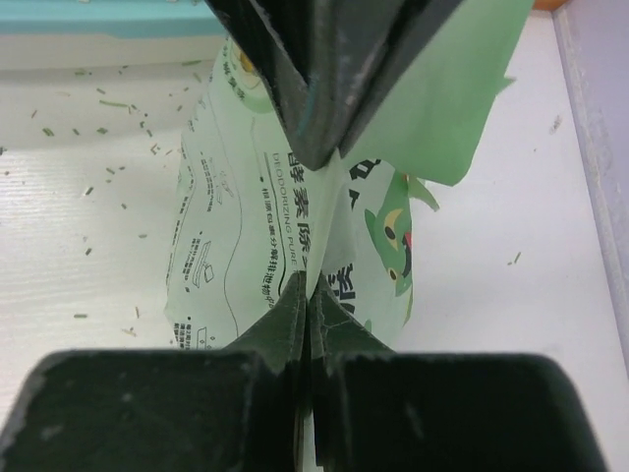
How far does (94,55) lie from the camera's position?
0.844 feet

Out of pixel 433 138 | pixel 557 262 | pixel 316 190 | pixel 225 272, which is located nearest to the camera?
pixel 316 190

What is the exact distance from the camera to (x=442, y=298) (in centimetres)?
37.0

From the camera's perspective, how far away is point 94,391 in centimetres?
3.2

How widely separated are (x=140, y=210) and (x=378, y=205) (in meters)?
0.19

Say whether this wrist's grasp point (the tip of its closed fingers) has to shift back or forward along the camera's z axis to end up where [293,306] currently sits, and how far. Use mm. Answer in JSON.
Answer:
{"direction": "back", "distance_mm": 42}

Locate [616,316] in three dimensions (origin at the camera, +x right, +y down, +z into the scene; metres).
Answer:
(0.360, 0.094, 0.451)

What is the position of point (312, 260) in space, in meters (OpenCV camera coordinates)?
(-0.001, 0.007, 0.123)

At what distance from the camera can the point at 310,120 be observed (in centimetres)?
9.0

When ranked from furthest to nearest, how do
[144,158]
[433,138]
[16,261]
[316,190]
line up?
[144,158] > [16,261] > [433,138] > [316,190]

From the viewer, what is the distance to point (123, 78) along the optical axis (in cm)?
29.6

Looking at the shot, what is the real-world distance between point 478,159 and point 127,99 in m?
0.35

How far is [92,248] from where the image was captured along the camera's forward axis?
0.27m

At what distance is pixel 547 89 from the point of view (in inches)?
18.71

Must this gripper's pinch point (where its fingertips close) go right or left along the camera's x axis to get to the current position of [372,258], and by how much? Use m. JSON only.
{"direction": "right", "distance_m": 0.031}

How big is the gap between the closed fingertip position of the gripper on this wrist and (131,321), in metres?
0.18

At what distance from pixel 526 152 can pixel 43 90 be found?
474 mm

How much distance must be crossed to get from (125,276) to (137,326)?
3.7cm

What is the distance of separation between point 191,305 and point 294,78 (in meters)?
0.15

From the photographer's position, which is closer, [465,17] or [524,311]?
[465,17]

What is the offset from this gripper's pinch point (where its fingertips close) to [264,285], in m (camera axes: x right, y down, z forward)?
(-0.019, 0.004, 0.015)

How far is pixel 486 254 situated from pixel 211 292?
311 millimetres

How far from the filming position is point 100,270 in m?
0.27

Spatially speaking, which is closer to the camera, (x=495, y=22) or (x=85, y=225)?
(x=495, y=22)

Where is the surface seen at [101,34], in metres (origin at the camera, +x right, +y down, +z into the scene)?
(-0.120, -0.115, 0.215)

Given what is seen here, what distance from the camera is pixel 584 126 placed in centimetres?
47.5

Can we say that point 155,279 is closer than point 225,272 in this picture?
No
